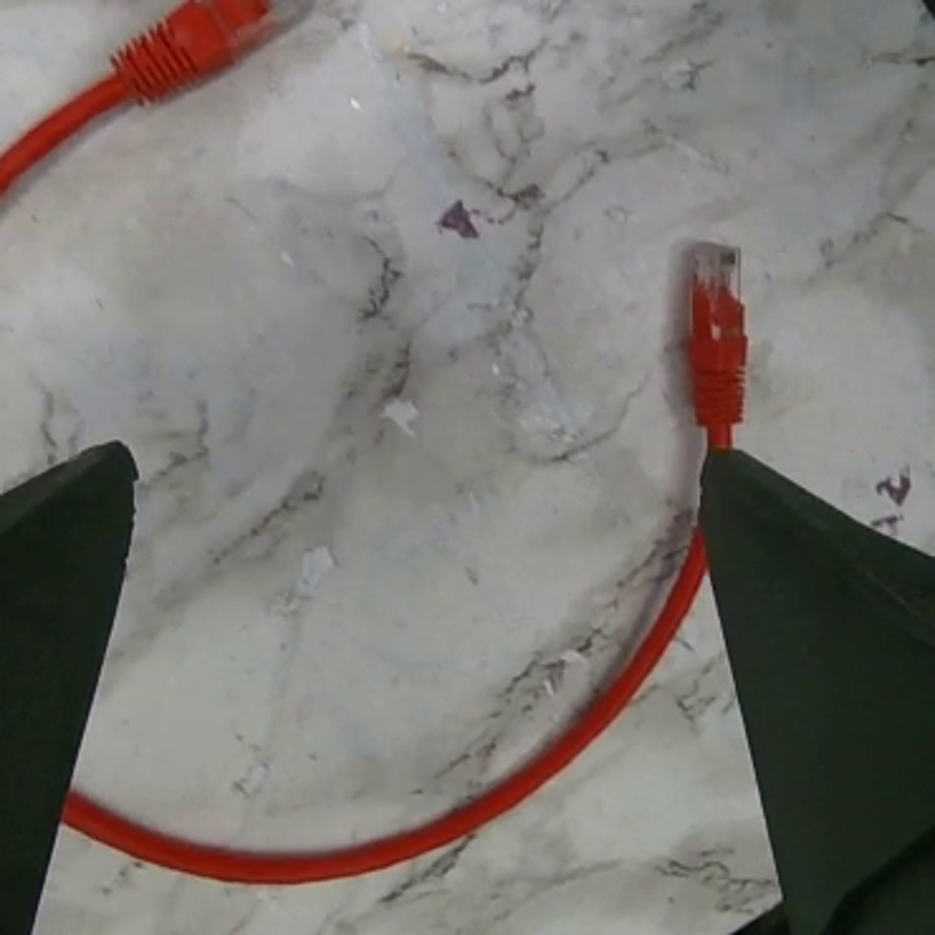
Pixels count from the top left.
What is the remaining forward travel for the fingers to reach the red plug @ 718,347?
approximately 6.5 centimetres
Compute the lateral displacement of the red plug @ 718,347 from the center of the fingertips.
6.6 centimetres to the right
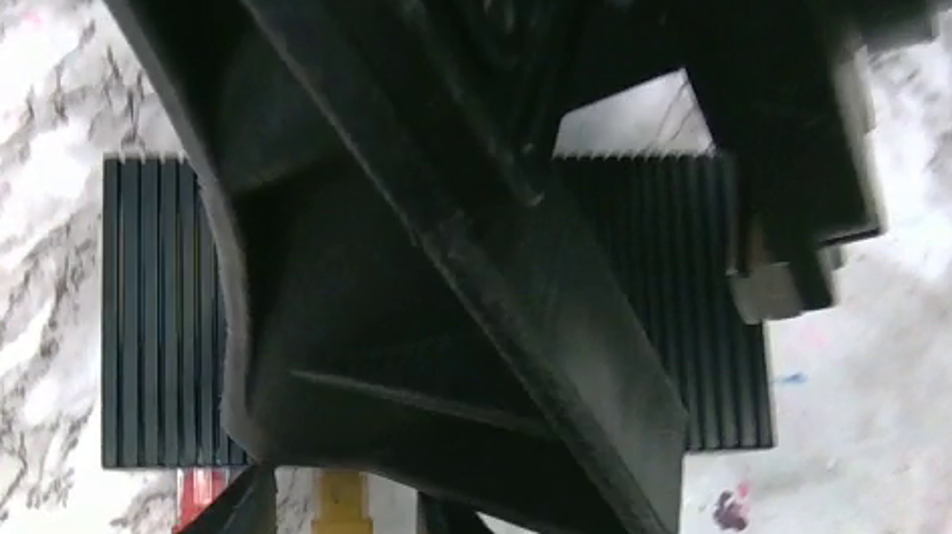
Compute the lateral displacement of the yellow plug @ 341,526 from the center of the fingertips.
0.2 centimetres to the left
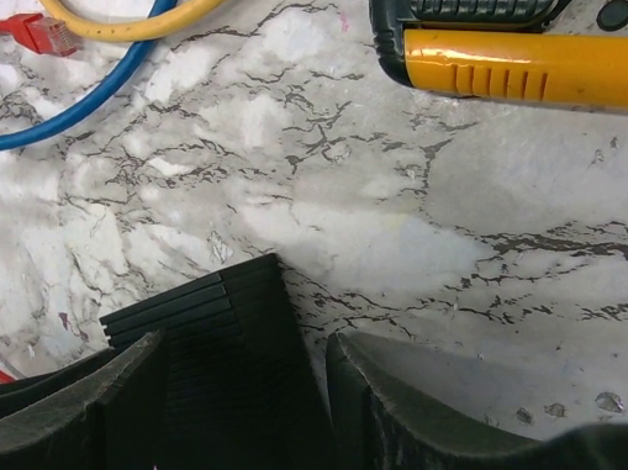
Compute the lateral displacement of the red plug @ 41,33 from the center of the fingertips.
8.1 centimetres to the left
